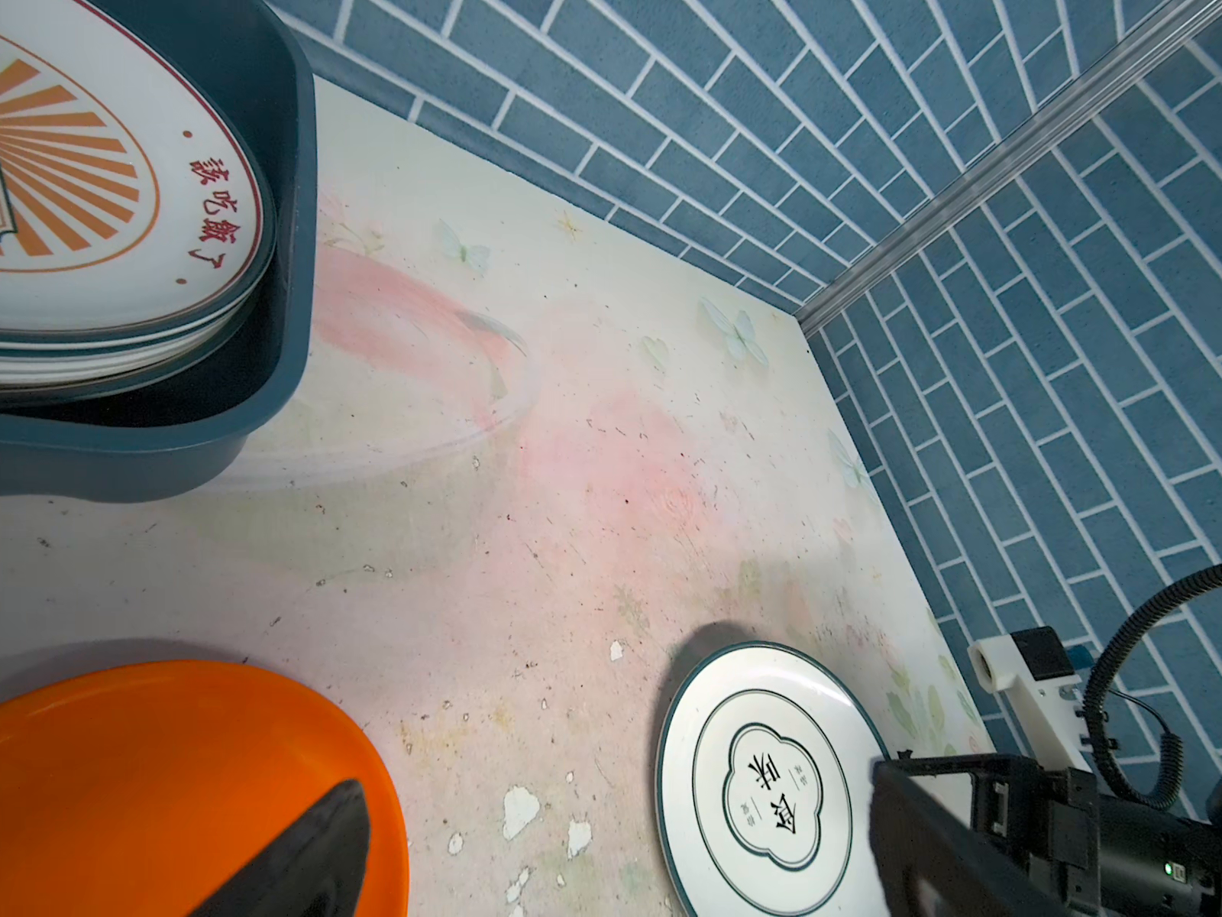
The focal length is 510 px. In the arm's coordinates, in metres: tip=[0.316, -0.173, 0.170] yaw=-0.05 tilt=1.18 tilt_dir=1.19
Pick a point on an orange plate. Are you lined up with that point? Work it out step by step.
Orange plate: at (95, 800)
Going straight down, the gripper lands at: (350, 845)
Error right in the image ≈ -0.080 m
Error up in the image ≈ 0.009 m
Image right, in the arm's axes = (cos(yaw), sin(yaw)) = (cos(-0.05), sin(-0.05)) = (0.999, -0.050)
Image up, in the arm's axes = (-sin(yaw), cos(yaw)) = (0.050, 0.999)
Move = error right × image right + error up × image up = -0.080 × (0.999, -0.050) + 0.009 × (0.050, 0.999) = (-0.079, 0.013) m
New position = tip + move = (0.316, -0.173) + (-0.079, 0.013) = (0.237, -0.160) m
Distance to move = √((-0.079)² + 0.013²) = 0.080 m
Lined up (within 0.02 m)? 0.080 ≥ 0.02, so no
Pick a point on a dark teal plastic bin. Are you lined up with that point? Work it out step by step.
Dark teal plastic bin: at (130, 447)
Going straight down, the gripper lands at: (350, 845)
Error right in the image ≈ -0.102 m
Error up in the image ≈ 0.085 m
Image right, in the arm's axes = (cos(yaw), sin(yaw)) = (cos(-0.05), sin(-0.05)) = (0.999, -0.050)
Image up, in the arm's axes = (-sin(yaw), cos(yaw)) = (0.050, 0.999)
Move = error right × image right + error up × image up = -0.102 × (0.999, -0.050) + 0.085 × (0.050, 0.999) = (-0.098, 0.090) m
New position = tip + move = (0.316, -0.173) + (-0.098, 0.090) = (0.218, -0.083) m
Distance to move = √((-0.098)² + 0.090²) = 0.133 m
Lined up (within 0.02 m)? 0.133 ≥ 0.02, so no
